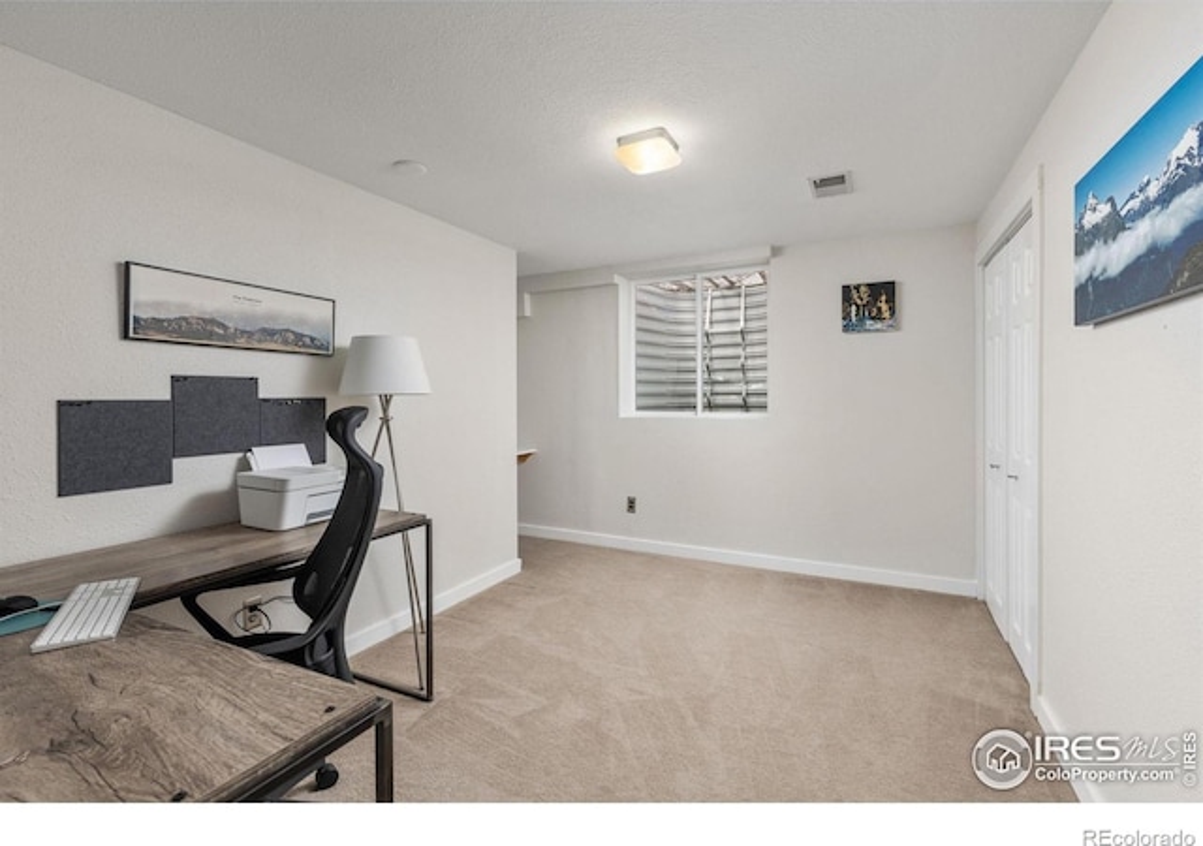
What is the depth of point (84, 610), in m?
1.289
